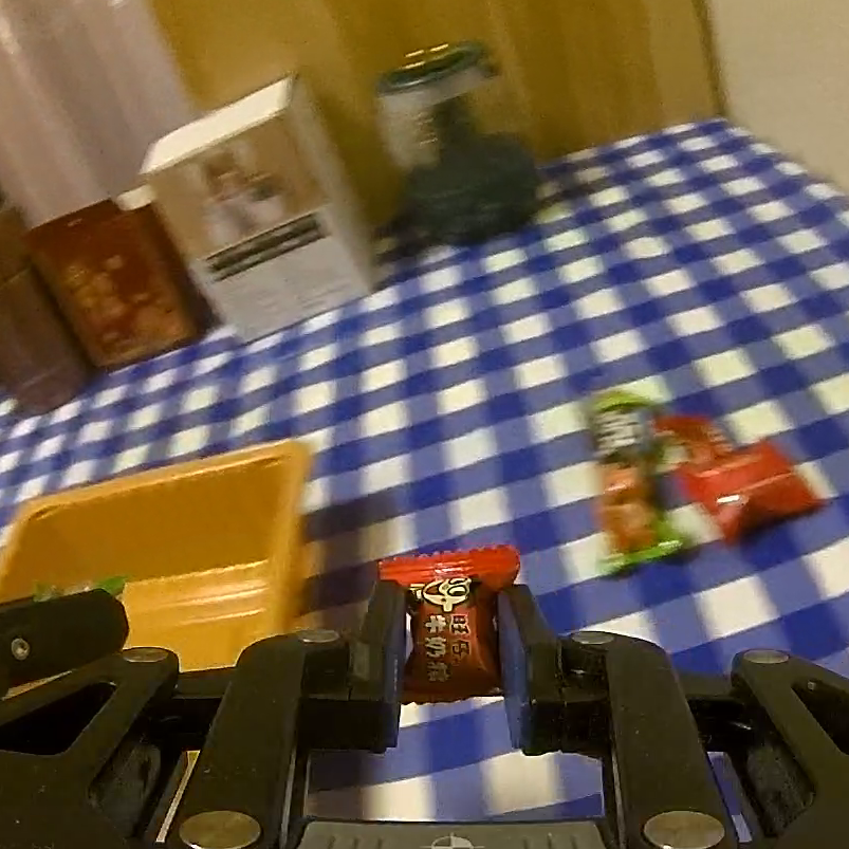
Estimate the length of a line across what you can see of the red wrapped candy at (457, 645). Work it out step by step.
True size ≈ 2.7 cm
Endpoints: (447, 551), (464, 699)
Size in pixels = √((464 − 447)² + (699 − 551)²) = 149 px
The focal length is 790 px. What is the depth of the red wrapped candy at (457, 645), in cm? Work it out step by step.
Distance = focal length × true size / size in pixels = 790 × 2.7 / 149 = 14.3 cm
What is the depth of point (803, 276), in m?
0.501
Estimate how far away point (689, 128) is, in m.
0.740
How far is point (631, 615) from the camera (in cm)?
34.8
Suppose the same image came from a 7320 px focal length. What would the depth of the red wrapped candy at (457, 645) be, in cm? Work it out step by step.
Distance = focal length × true size / size in pixels = 7320 × 2.7 / 149 = 132.6 cm
